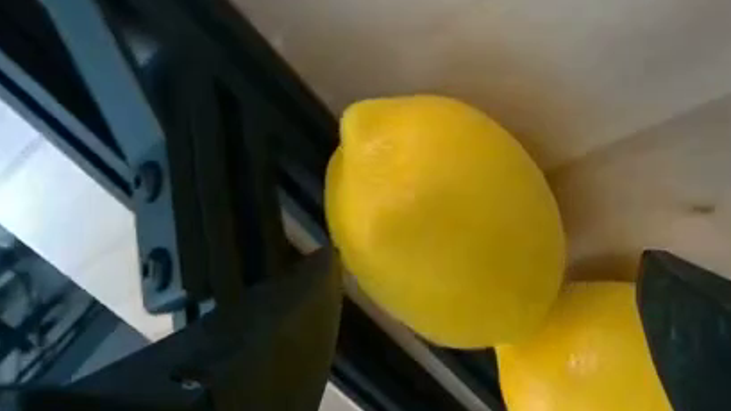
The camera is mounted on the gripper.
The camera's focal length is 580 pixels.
Between the dark frame rail at 111,59 and pixel 215,65, the distance is 2 cm.
Along the camera's viewing axis, the dark frame rail at 111,59 is 13 cm out.
The distance between the camera and pixel 685,324 comes out to 8 cm.
Measured from the camera, pixel 231,13 is 15 cm away.
Along the optical axis, pixel 320,140 is offset behind pixel 440,143 by 4 cm.
Measured from the camera, pixel 326,136 is 16 cm away.
Pixel 215,65 sits 14 cm from the camera.
